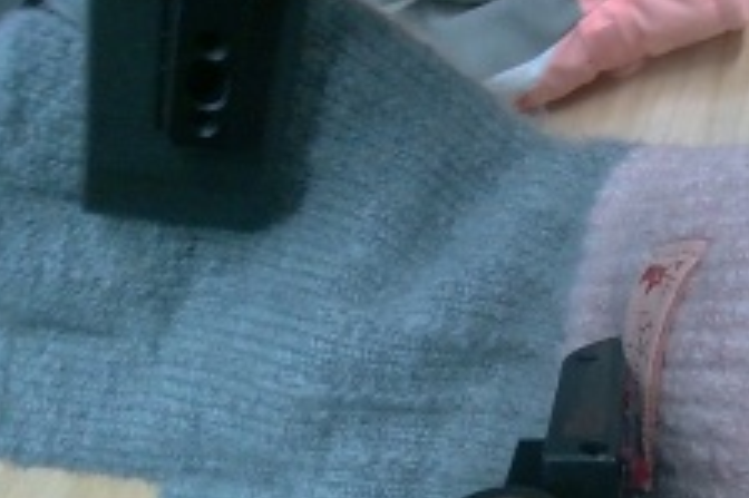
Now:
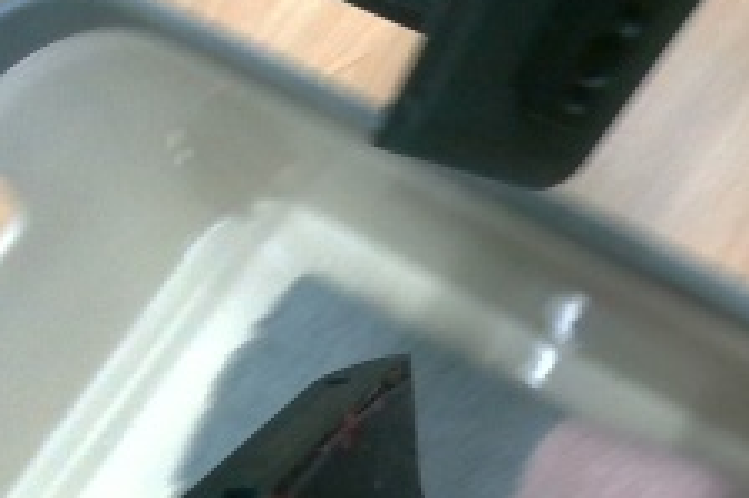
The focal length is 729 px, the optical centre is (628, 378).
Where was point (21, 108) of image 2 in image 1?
out of view
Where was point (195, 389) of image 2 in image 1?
out of view
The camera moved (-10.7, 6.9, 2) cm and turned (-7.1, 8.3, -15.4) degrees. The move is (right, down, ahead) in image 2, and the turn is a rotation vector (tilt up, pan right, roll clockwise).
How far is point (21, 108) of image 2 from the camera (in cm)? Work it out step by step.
Match in image 1: out of view, so can't triangulate
Depth by eye ≈ 18.5 cm
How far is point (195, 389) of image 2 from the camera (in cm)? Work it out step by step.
Match in image 1: out of view, so can't triangulate
Depth by eye ≈ 23.5 cm
